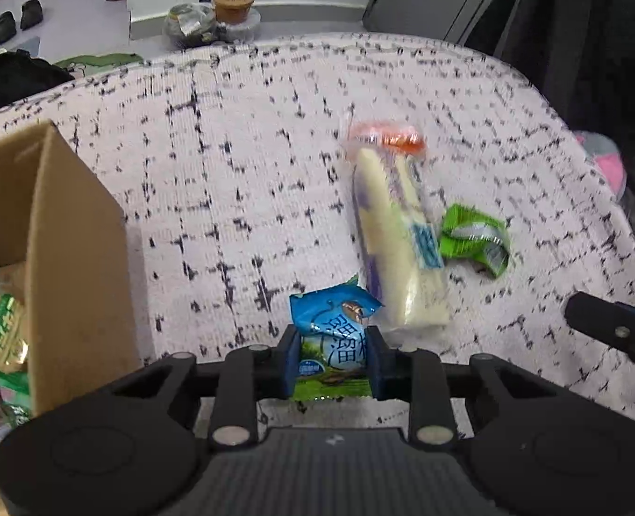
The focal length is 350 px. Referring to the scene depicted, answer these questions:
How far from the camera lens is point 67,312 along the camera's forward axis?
0.093 m

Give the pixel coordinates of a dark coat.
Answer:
(617, 55)

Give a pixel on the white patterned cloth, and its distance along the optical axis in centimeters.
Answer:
(243,182), 21.5 centimeters

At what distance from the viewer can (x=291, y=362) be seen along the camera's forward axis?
4.43 inches

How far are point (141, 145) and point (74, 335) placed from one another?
164 mm

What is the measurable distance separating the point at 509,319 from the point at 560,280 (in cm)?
6.2

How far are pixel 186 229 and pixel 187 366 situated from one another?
0.406 feet

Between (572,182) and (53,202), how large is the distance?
1.187 feet

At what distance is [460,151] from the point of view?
0.847ft

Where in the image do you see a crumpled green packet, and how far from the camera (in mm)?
[472, 238], 200 mm

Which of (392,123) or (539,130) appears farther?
(539,130)

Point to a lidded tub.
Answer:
[233,3]

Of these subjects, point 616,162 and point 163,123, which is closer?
point 163,123

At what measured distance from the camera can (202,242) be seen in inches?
7.68

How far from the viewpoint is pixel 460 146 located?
0.262 meters

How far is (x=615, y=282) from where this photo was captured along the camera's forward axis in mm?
221

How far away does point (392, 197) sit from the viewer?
7.78 inches

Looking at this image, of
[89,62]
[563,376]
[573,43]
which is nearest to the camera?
[563,376]

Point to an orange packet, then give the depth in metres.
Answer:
(386, 138), 0.227 metres

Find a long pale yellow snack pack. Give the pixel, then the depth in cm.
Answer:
[397, 243], 18.6 cm

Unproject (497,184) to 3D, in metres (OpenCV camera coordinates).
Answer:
(0.145, -0.059, 0.251)

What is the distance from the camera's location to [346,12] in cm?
113.3

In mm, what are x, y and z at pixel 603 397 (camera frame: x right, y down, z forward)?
(222, 112, 187)
